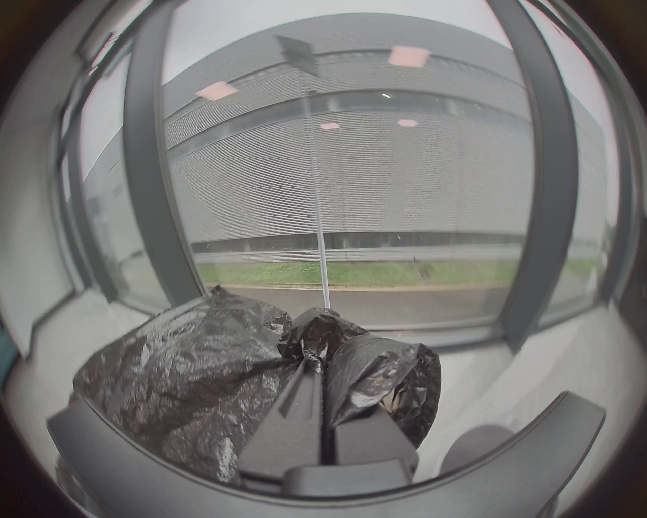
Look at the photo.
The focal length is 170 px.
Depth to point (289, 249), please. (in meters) 0.584 m
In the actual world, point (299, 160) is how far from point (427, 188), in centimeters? 37.7 cm
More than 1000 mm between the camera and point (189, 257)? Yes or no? No
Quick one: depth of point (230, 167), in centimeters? 48.9 cm
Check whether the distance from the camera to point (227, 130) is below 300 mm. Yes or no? No
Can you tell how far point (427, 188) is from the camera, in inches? 17.2 in
